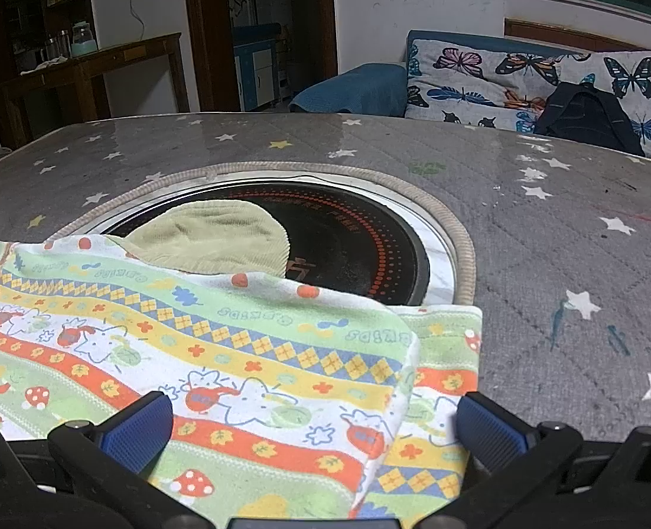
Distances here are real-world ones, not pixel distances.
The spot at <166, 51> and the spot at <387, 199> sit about 2.392 meters from each other.
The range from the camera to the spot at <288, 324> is 0.183 meters.
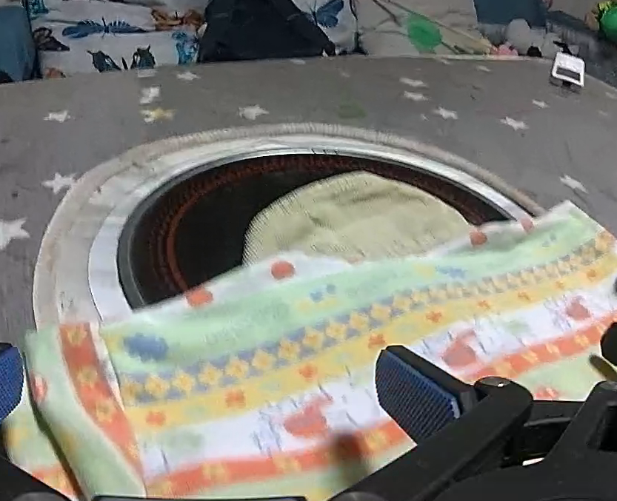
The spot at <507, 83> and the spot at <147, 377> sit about 0.581 meters from each other.
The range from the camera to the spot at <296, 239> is 0.260 meters.
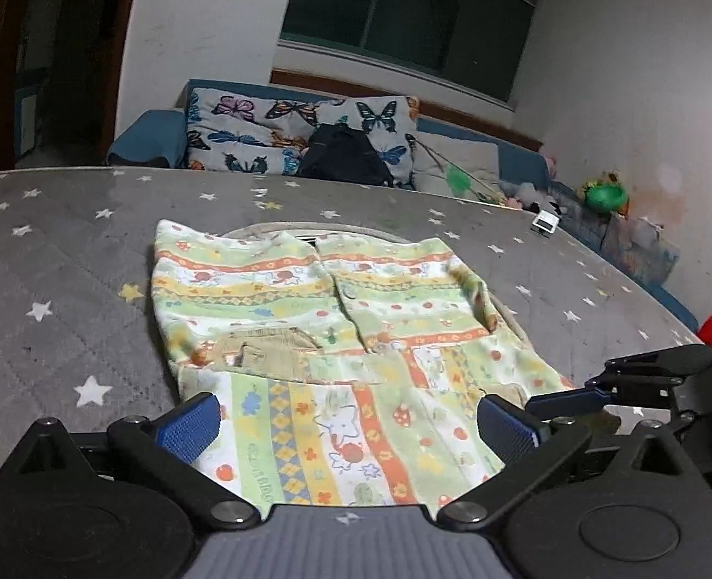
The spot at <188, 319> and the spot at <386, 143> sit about 1.832 meters from each other.
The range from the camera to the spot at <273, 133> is 1.703 meters.
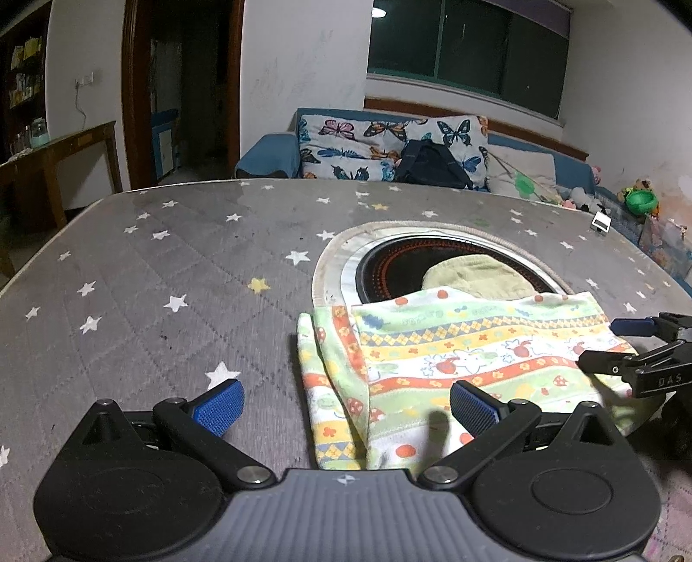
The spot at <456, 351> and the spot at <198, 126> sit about 4.011 meters from each other.
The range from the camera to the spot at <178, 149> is 2.875 meters.
